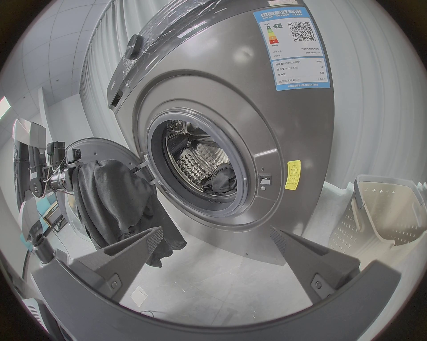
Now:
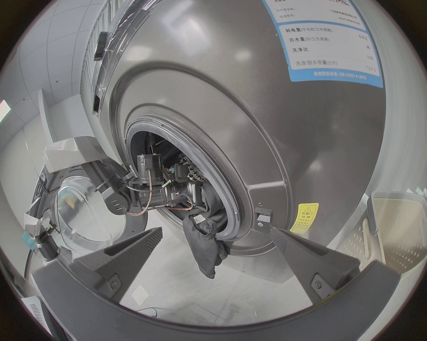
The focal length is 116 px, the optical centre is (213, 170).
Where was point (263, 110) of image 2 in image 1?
[262, 105]
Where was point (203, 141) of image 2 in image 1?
[224, 125]
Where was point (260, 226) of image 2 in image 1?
[263, 190]
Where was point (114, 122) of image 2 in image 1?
[136, 114]
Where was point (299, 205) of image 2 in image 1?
[288, 163]
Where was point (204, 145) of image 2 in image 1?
[225, 128]
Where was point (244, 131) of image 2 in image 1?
[251, 117]
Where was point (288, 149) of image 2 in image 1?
[276, 126]
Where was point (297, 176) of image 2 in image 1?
[283, 142]
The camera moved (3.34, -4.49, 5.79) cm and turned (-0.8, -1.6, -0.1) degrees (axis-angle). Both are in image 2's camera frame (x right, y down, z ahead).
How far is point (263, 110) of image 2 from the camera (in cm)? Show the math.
In image 1: (262, 105)
Lens distortion: too large to triangulate
Depth by eye ≈ 7.0 cm
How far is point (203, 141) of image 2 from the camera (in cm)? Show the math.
In image 1: (224, 125)
Lens distortion: small
Without the rotation = (224, 125) rotated by (0.8, 1.6, 0.1) degrees = (227, 123)
Disparity in x = 227 - 203 = 24 px
Pixels from centre = 227 - 213 = 14 px
Depth = (focal length * move right - pixels from centre * move ahead) / disparity = (116 * 3.34 - 14 * 5.79) / 24 = (387.44 - 81.06) / 24 = 306.38 / 24 = 12.8 cm
